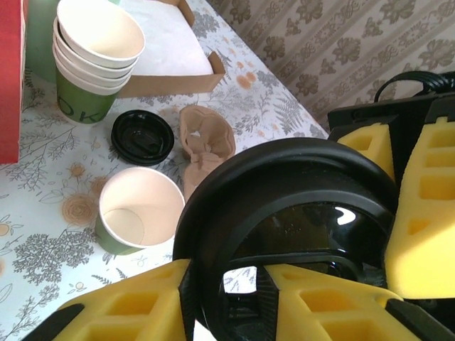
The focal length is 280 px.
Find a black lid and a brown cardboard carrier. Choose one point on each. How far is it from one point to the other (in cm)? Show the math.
Black lid: at (141, 135), depth: about 42.5 cm
Brown cardboard carrier: at (141, 85), depth: about 44.7 cm
Difference across the image: about 8.4 cm
Depth difference = 44.7 - 42.5 = 2.2 cm
Straight-line distance = sqrt(difference across the image^2 + depth difference^2) = sqrt(8.4^2 + 2.2^2) = 8.7 cm
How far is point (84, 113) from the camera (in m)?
0.362
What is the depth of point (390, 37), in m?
0.638
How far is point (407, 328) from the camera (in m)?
0.053
